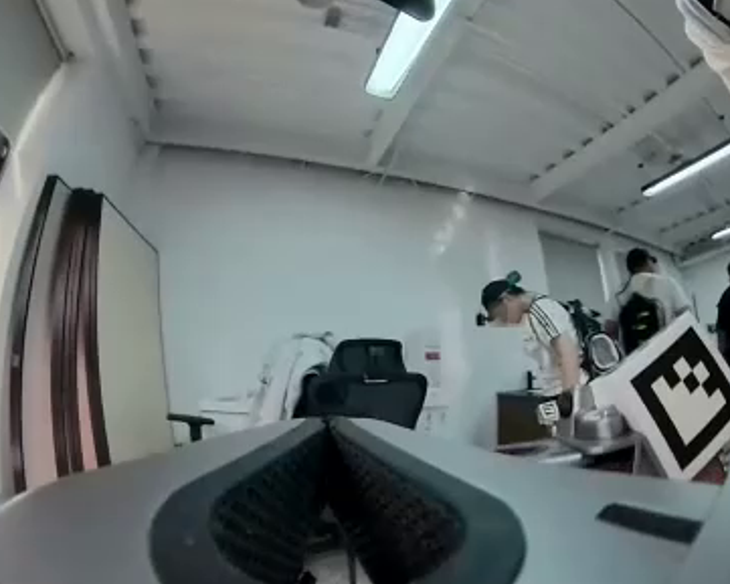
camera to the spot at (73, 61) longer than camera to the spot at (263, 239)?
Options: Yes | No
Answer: No
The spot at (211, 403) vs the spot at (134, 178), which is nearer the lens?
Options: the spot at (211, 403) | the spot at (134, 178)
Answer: the spot at (211, 403)
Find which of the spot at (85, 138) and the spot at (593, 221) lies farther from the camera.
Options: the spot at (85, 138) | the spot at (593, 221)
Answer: the spot at (593, 221)
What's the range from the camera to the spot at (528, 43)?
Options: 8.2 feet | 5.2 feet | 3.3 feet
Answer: 5.2 feet
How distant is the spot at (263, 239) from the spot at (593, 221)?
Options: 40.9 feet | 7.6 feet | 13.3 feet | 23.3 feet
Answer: 13.3 feet
